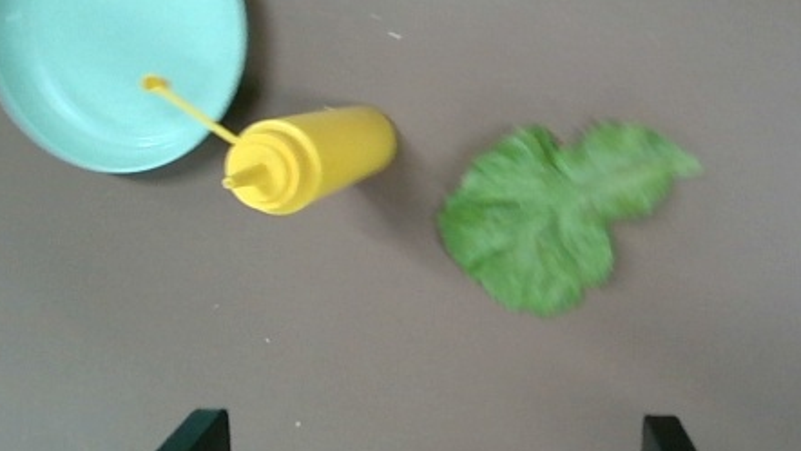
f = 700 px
With the picture turned half a revolution, where would the gripper lie relative to the leaf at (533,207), right or left? right
Hauling the leaf over to the yellow squeeze bottle at (285,162), which side of the leaf is the leading side, right or left? left
